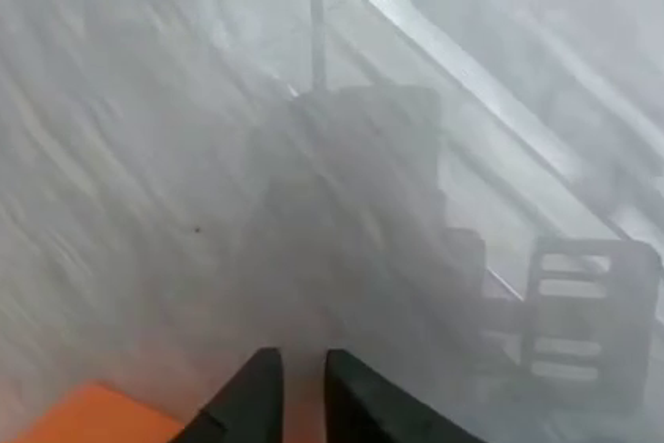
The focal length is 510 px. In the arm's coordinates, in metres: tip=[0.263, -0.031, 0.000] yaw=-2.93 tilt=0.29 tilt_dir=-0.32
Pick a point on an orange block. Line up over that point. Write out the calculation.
Orange block: pixel (96, 429)
Going straight down, the gripper lands at: (313, 361)
Error right in the image ~ -0.037 m
Error up in the image ~ -0.006 m
Image right, in the arm's axes = (cos(yaw), sin(yaw)) = (cos(-2.93), sin(-2.93)) = (-0.978, -0.210)
Image up, in the arm's axes = (-sin(yaw), cos(yaw)) = (0.210, -0.978)
Move = error right * image right + error up * image up = -0.037 * (-0.978, -0.210) + (-0.006) * (0.210, -0.978) = (0.035, 0.014) m
Goal = tip + move = (0.263, -0.031) + (0.035, 0.014) = (0.298, -0.017) m
Length of the move = sqrt(0.035**2 + 0.014**2) = 0.038 m
Lined up before moving (within 0.02 m)? 0.038 >= 0.02, so no
